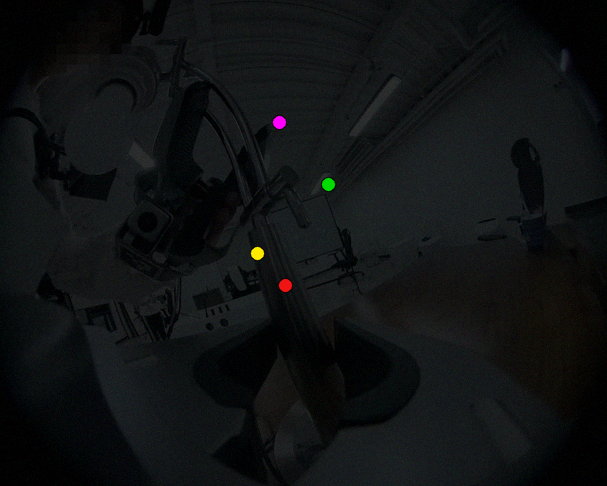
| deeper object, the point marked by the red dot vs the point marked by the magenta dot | the point marked by the magenta dot |
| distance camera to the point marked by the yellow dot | 0.1 metres |
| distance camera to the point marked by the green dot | 4.1 metres |
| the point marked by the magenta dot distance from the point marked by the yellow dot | 2.5 metres |
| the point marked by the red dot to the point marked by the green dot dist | 4.5 metres |
